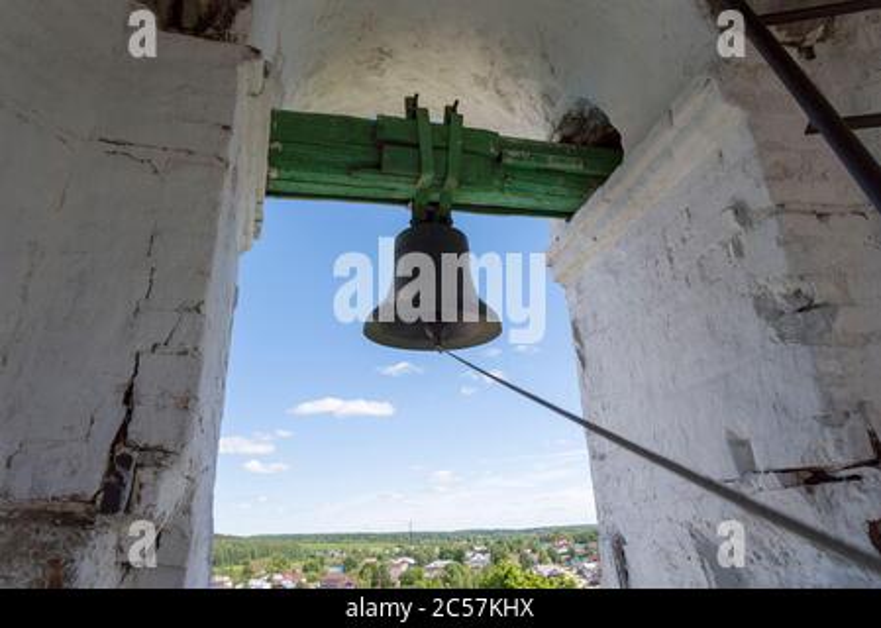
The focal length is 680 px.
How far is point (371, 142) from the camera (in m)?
2.692
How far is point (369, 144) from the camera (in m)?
2.687
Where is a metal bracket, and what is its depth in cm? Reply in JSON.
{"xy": [452, 157], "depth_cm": 271.4}
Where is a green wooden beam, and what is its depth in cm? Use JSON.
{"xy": [432, 165], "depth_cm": 269.2}
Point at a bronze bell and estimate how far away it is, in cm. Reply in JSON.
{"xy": [432, 303], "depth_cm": 271.5}
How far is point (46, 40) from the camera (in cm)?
175.2
